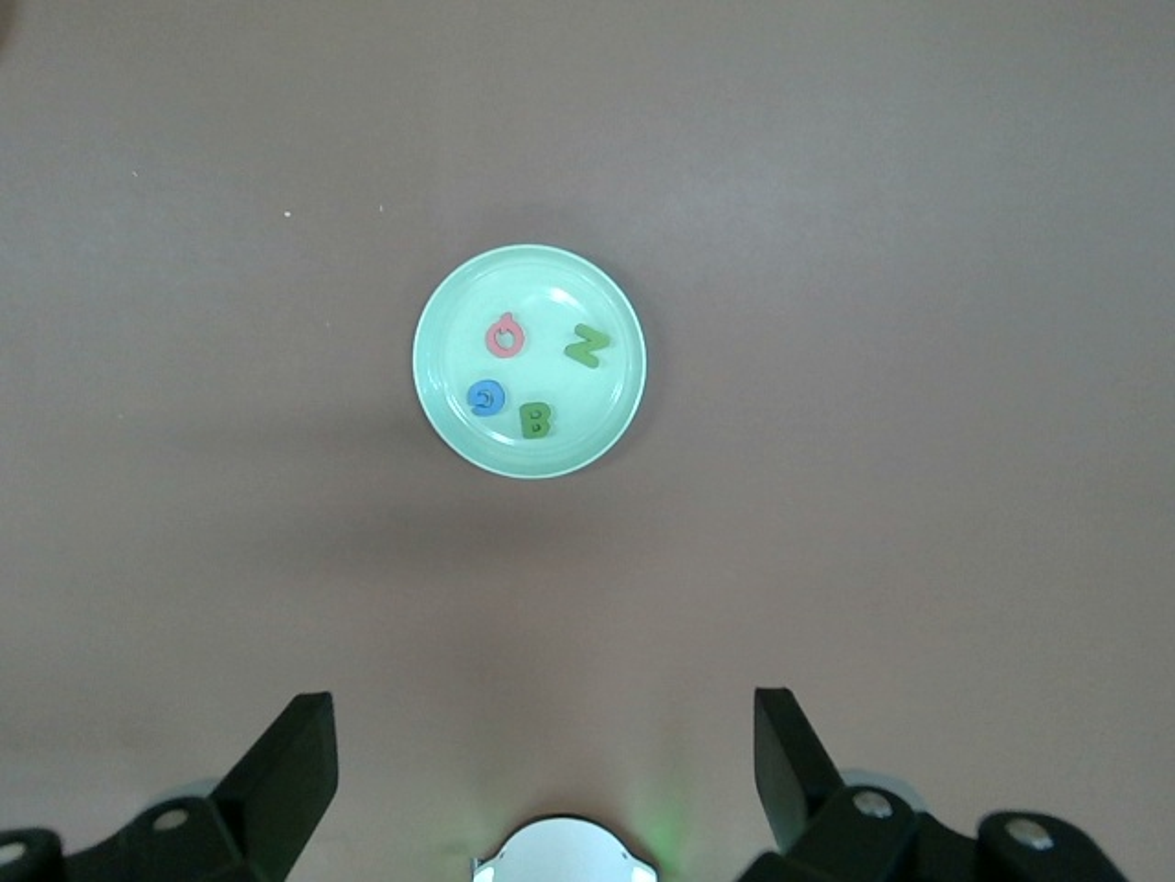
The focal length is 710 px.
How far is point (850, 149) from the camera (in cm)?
58.6
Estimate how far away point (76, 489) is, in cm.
66.6
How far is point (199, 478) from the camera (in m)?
0.659
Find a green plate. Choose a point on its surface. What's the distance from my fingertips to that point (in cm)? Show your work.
Where the fingertips would meet: pixel (545, 702), depth ≈ 16.4 cm
Green plate: pixel (551, 294), depth ≈ 61.3 cm
Ahead = object depth - fingertip depth = 61.3 - 16.4 = 44.9 cm
Right of the fingertips ≈ -2.4 cm
Down from the fingertips ≈ -18.8 cm
Straight-line distance = √(ahead² + right² + down²) = √(44.9² + (-2.4)² + (-18.8)²) = 48.7 cm
